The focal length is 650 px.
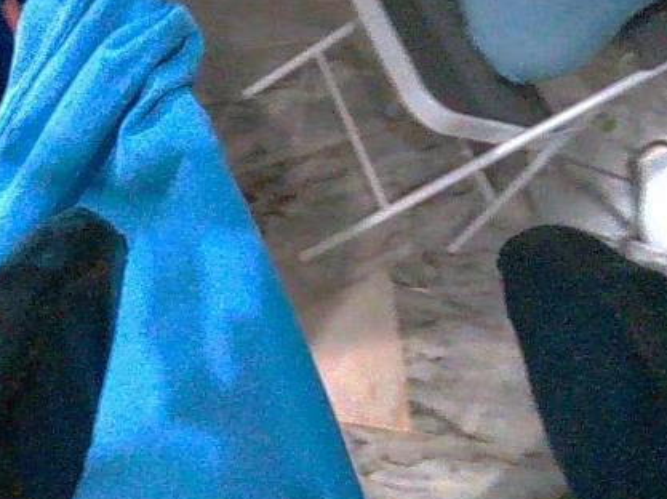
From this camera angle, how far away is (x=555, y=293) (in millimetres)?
90

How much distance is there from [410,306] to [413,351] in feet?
0.311

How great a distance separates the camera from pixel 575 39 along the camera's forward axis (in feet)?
3.345

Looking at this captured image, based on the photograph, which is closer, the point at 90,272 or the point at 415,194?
the point at 90,272

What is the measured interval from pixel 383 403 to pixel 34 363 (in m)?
1.098

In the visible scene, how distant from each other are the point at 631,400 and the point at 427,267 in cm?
130.2

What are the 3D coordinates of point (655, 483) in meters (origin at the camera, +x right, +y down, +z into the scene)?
(0.033, 0.024, 0.072)

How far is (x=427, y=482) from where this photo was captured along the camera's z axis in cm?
109.6

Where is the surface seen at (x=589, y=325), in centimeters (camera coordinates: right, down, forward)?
(3.1, 0.9, 8.2)

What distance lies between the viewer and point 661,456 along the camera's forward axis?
70mm

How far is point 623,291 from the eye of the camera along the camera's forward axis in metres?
0.080

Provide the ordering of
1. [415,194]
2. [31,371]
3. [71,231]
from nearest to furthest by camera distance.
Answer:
1. [31,371]
2. [71,231]
3. [415,194]

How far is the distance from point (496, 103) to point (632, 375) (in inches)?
40.75

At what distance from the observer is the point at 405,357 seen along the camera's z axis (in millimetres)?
1207

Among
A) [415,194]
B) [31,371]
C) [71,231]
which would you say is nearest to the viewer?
[31,371]

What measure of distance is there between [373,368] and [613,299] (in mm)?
1095

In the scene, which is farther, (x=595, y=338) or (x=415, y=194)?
(x=415, y=194)

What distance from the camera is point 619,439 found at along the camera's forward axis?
0.077 m

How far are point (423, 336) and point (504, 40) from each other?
549 millimetres

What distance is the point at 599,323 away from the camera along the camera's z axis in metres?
0.080

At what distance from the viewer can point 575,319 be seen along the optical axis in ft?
0.279

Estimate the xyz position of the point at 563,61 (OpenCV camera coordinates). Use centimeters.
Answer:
(35.7, -29.5, 104.3)

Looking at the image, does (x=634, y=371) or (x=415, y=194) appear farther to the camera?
(x=415, y=194)
